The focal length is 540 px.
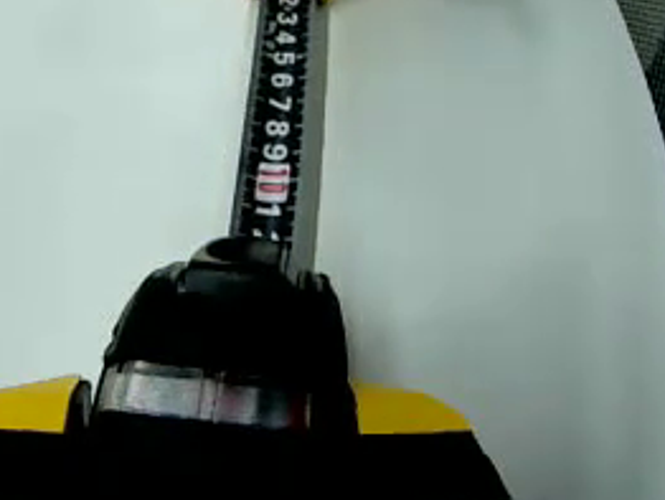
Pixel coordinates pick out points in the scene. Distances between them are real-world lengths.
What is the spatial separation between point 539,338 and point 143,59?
19.0 centimetres

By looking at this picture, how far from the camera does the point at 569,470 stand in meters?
0.166

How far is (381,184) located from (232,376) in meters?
0.120

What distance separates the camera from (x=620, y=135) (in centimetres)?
20.7

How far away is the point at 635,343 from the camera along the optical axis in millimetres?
181

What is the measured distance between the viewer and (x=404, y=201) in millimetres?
192

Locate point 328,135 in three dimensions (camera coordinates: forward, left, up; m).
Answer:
(0.198, 0.001, 0.042)

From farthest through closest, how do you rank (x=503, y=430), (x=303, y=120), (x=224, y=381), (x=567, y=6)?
(x=567, y=6) → (x=303, y=120) → (x=503, y=430) → (x=224, y=381)

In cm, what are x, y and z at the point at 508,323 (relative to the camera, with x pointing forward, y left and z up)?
(18.1, -6.2, -2.7)

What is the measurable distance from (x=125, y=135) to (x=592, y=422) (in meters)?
0.206

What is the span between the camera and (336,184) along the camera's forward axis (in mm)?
192

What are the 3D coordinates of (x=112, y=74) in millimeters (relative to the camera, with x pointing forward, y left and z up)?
(201, 90, 71)

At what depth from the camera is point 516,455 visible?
0.549 ft

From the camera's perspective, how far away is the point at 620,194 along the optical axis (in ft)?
0.651

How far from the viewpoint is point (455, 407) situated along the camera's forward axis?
0.172 metres

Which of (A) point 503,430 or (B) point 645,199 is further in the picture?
(B) point 645,199

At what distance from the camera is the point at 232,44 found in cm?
20.9

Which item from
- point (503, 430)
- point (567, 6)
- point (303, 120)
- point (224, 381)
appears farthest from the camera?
point (567, 6)

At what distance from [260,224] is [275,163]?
23mm

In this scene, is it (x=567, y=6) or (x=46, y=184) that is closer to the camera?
(x=46, y=184)

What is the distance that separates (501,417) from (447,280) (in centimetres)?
5.2

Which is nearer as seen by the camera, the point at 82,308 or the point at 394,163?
the point at 82,308

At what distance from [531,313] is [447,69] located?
103mm
